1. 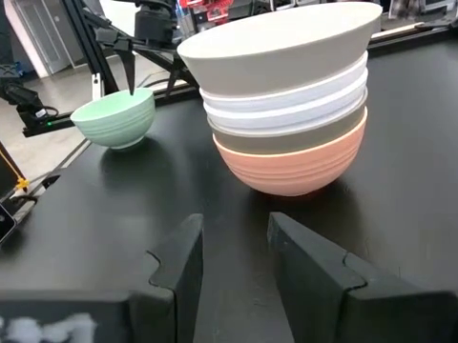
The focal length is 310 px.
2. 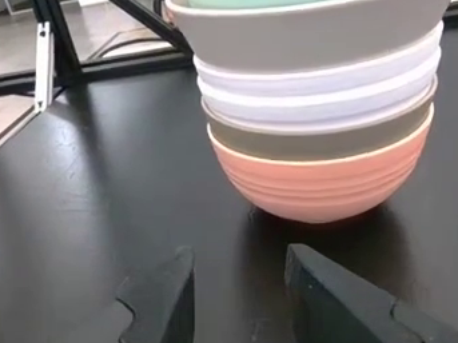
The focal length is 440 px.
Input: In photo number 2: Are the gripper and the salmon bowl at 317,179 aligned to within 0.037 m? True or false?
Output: False.
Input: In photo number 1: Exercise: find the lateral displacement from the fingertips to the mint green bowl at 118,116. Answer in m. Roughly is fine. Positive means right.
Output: -0.15
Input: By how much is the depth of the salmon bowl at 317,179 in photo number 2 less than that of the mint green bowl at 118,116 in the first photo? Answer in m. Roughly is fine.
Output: 0.23
